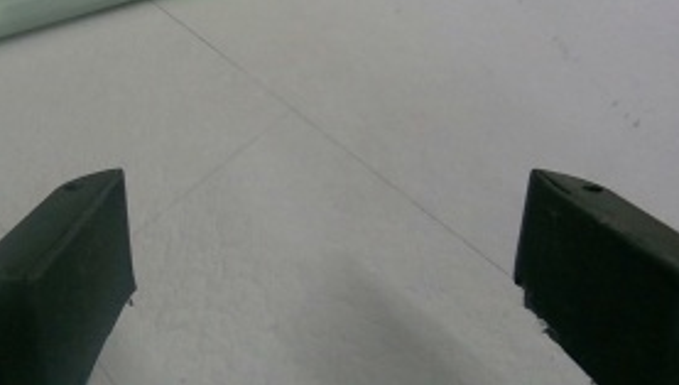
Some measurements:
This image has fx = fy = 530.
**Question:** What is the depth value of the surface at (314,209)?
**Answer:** It's 16 centimetres away.

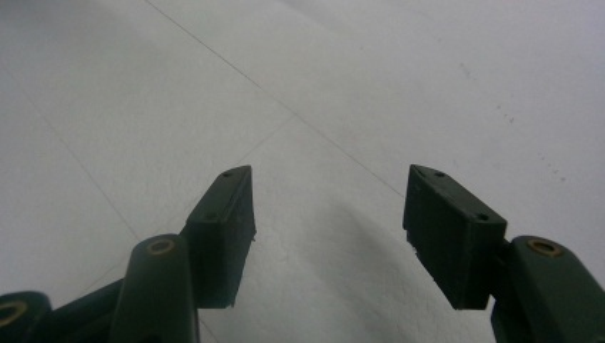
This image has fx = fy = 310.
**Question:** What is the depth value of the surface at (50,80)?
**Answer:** It's 18 centimetres away.

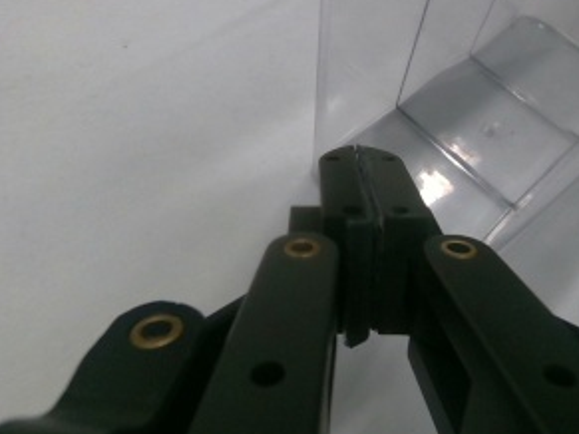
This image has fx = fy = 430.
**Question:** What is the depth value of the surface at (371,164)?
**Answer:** It's 11 centimetres away.

